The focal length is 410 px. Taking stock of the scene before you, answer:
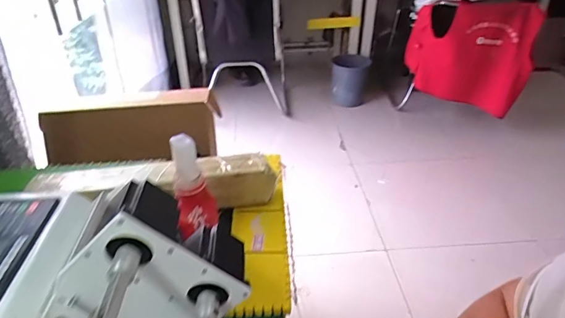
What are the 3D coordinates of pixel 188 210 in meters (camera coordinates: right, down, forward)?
(-0.124, 0.068, 0.540)

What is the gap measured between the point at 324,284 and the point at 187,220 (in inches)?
43.74

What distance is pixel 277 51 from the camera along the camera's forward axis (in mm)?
2569

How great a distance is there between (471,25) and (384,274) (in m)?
1.618

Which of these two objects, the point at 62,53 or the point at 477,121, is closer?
the point at 62,53

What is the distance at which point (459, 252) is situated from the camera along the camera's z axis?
168.8 cm

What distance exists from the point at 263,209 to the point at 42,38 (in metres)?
1.393

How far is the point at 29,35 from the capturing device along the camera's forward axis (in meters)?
1.562

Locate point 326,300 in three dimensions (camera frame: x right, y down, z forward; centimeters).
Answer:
(16.0, 51.9, 151.0)

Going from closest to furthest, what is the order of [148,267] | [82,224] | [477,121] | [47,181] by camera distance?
1. [148,267]
2. [82,224]
3. [47,181]
4. [477,121]

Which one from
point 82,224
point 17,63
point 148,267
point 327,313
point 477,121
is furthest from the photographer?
point 477,121

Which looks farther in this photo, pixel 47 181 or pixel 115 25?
pixel 115 25

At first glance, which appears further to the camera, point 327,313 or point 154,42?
point 154,42

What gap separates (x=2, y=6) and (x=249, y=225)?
4.749ft

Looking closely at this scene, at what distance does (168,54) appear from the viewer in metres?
2.665

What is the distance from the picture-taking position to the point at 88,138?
914 millimetres

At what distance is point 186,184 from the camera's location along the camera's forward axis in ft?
1.700

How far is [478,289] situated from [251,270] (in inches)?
56.91

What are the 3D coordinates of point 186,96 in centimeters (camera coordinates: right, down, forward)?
(-21.1, -13.7, 90.6)

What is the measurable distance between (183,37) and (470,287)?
224.1 cm

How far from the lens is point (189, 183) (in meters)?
0.518

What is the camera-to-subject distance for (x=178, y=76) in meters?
2.843

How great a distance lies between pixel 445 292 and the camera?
164.5cm
